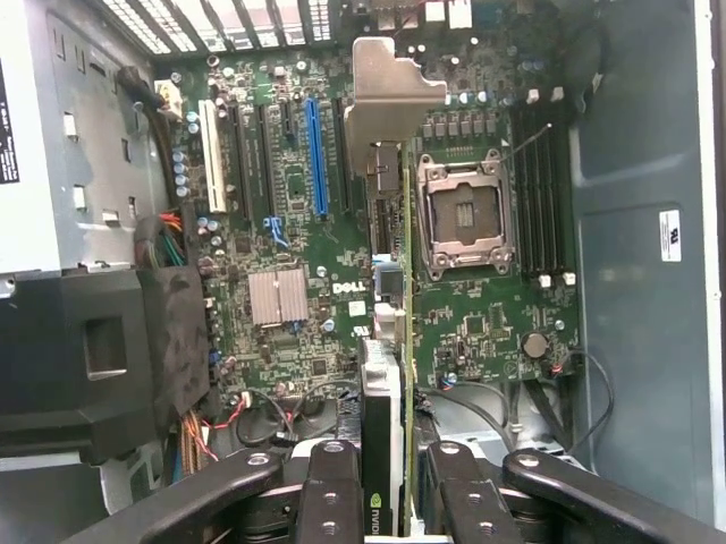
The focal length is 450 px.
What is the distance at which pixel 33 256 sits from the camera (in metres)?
0.215

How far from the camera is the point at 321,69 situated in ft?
1.164

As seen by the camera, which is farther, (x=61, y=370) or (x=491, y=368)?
(x=491, y=368)

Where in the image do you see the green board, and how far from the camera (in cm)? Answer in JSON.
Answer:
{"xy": [284, 226], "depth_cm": 36.1}

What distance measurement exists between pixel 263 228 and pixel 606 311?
0.273m

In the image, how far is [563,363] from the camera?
366 millimetres

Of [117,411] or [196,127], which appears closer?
[117,411]

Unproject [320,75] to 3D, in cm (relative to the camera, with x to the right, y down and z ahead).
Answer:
(-3.3, -16.1, 35.5)

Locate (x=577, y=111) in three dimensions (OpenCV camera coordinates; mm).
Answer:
(171, -131, 351)

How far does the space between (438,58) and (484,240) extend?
151mm

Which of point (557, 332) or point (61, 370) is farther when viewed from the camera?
point (557, 332)

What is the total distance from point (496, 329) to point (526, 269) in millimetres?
56

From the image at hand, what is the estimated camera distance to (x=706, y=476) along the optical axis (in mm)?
244

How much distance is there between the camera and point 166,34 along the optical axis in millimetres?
312

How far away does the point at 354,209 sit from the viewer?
362 millimetres

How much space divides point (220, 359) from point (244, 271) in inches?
2.98

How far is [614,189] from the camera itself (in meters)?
0.314

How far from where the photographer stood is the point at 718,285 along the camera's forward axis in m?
0.225

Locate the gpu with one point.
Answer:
[385,407]
